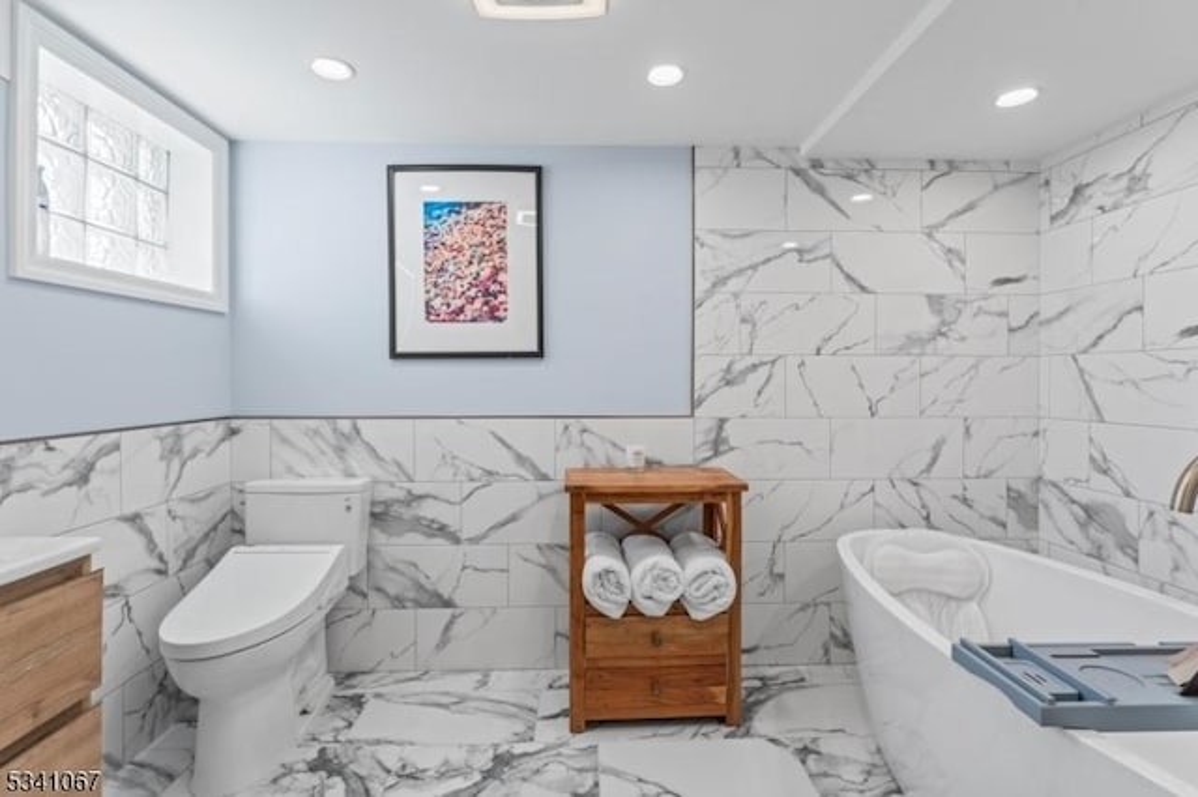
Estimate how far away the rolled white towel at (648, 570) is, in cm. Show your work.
Opposite edges: (646, 534), (661, 617)
Real span ≈ 29.2 cm
Apparent span = sqrt((661 - 646)^2 + (617 - 534)^2) = 84 px
Focal length ≈ 640 px
Depth = focal length * real span / apparent span = 640 * 29.2 / 84 = 222.5 cm
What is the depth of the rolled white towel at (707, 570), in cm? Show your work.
Opposite edges: (691, 531), (707, 620)
Real span ≈ 31.5 cm
Apparent span = sqrt((707 - 691)^2 + (620 - 531)^2) = 90 px
Depth = focal length * real span / apparent span = 640 * 31.5 / 90 = 224.0 cm
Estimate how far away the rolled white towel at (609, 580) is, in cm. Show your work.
Opposite edges: (607, 532), (607, 617)
Real span ≈ 29.3 cm
Apparent span = 617 - 532 = 85 px
Depth = focal length * real span / apparent span = 640 * 29.3 / 85 = 220.6 cm
